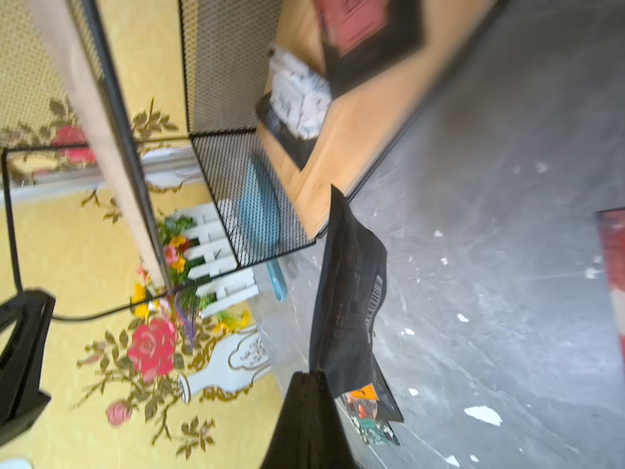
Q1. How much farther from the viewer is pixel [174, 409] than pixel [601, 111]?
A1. About 0.475m

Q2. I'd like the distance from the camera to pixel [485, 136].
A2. About 0.141m

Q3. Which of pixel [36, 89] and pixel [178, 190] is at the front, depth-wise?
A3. Pixel [36, 89]

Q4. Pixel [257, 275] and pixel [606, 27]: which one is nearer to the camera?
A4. Pixel [606, 27]

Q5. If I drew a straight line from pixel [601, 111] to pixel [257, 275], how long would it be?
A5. About 0.503m

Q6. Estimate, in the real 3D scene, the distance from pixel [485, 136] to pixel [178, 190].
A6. About 0.773m

